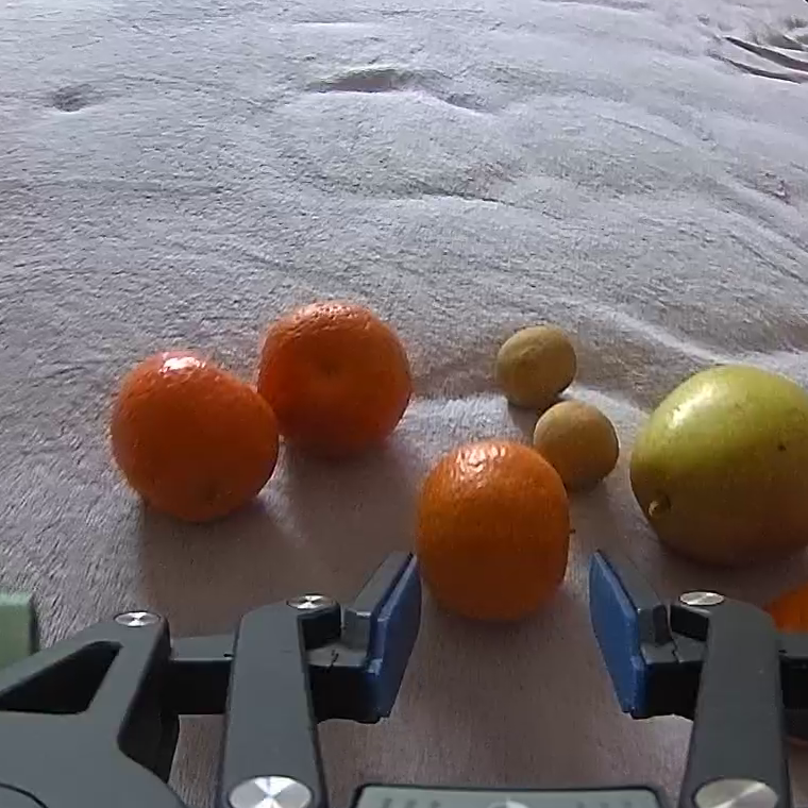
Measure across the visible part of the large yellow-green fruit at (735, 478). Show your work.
True size ~ 5.9 cm
Endpoints: (724, 365), (744, 563)
Size in the image = sqrt((744 - 724)**2 + (563 - 365)**2) = 199 px
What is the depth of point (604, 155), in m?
0.410
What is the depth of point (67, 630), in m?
0.171
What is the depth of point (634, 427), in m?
0.270
